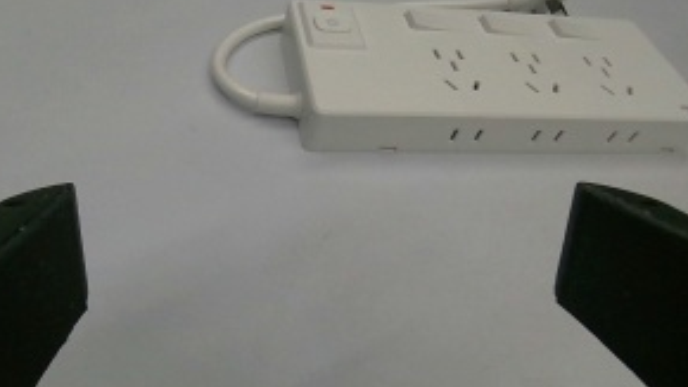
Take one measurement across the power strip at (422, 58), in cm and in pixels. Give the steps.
Physical size ≈ 25.0 cm
Endpoints: (212, 58), (665, 58)
Apparent size = 665 - 212 = 453 px
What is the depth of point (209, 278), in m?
0.193
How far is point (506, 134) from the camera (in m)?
0.246
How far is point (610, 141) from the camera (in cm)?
26.1
